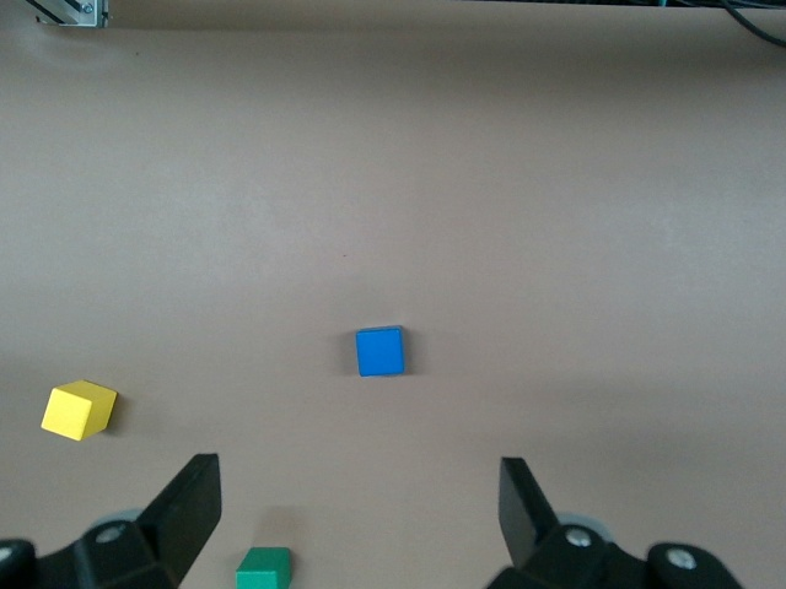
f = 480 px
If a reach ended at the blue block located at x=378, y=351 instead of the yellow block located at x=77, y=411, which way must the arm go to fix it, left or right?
left

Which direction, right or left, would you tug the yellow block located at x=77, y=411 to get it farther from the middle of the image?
left

